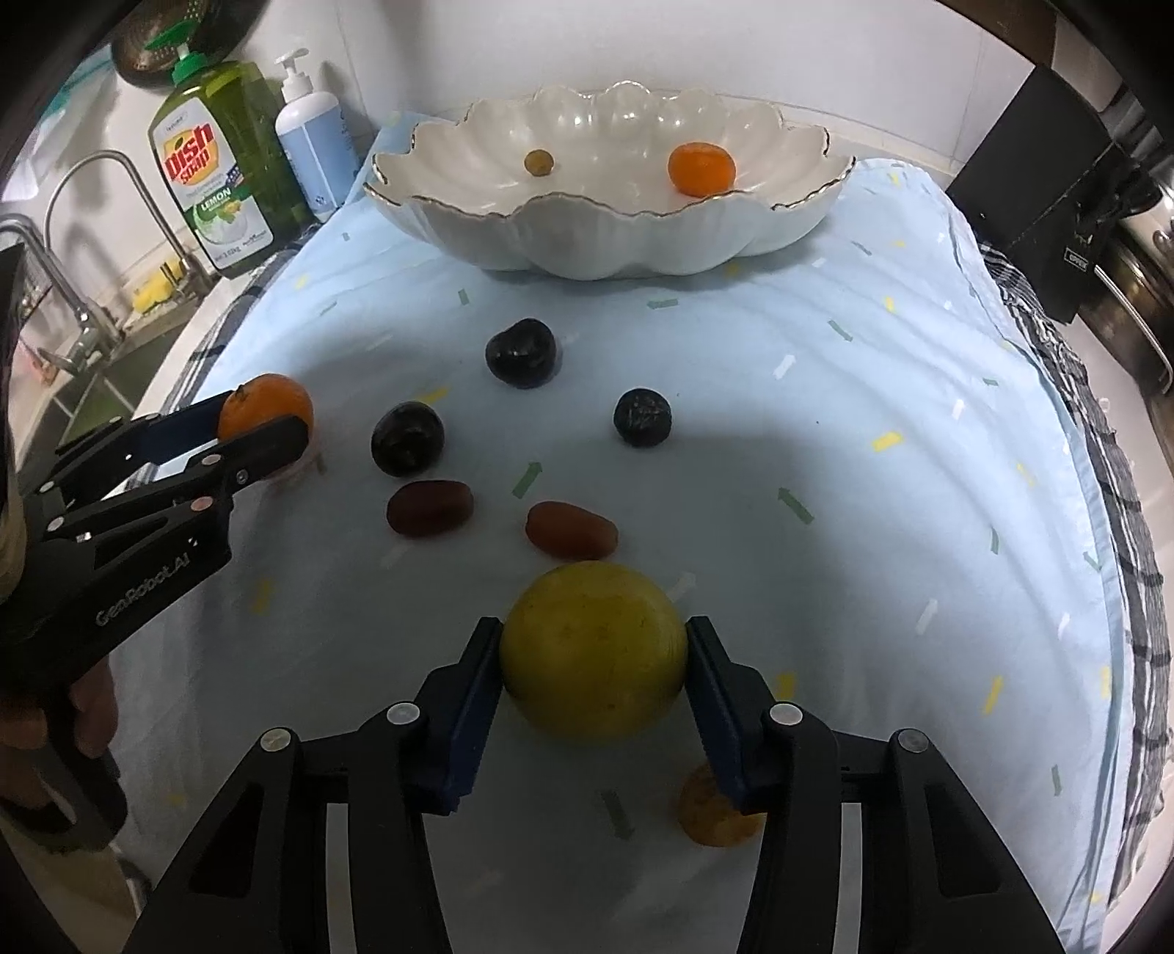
The answer for where the small orange fruit seen at (703, 170) is vertically in the image relative to the yellow fruit seen at (593, 643) is up.
Pushing the white scalloped bowl seen at (609, 213) to the yellow fruit seen at (593, 643) moves it, in depth from the camera, closer
The vertical direction in the picture that takes the white scalloped bowl seen at (609, 213) to the yellow fruit seen at (593, 643) is down.
the depth move for the white scalloped bowl seen at (609, 213) to reach the small orange fruit seen at (703, 170), relative to the camera, is farther
